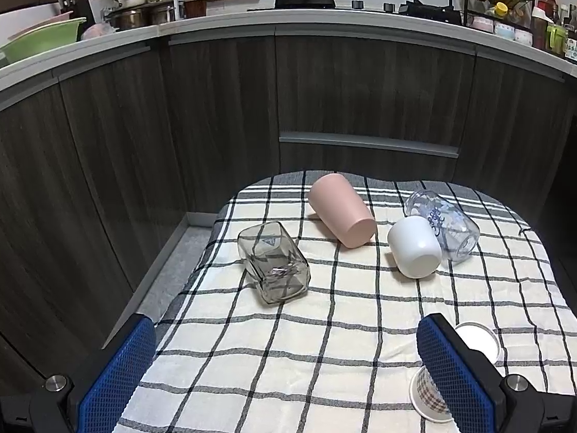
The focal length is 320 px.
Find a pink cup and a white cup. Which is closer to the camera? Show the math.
Pink cup: at (336, 203), depth: about 46.4 cm
White cup: at (414, 245), depth: about 38.8 cm
Compare the depths: 38.8 < 46.4
Closer: white cup
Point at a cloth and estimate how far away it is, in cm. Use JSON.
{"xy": [265, 425], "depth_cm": 26.1}
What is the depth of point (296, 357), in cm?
32.6
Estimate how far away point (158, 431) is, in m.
0.225
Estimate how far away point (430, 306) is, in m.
0.373
